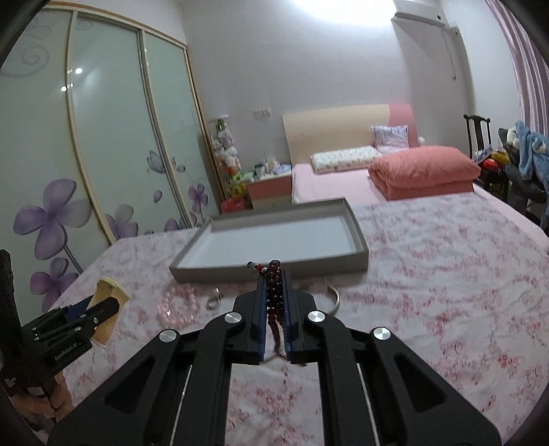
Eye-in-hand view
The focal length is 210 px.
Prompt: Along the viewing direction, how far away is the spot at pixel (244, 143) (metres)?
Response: 2.196 m

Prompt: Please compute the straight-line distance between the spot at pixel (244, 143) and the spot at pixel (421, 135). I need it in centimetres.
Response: 206.7 cm

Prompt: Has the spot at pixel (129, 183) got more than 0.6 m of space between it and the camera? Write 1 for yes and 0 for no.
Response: 1

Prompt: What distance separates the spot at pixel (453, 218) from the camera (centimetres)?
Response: 31.9 cm

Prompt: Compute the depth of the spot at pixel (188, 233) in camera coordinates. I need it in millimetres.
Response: 534 mm

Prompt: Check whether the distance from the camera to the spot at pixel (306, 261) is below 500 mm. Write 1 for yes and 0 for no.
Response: 1

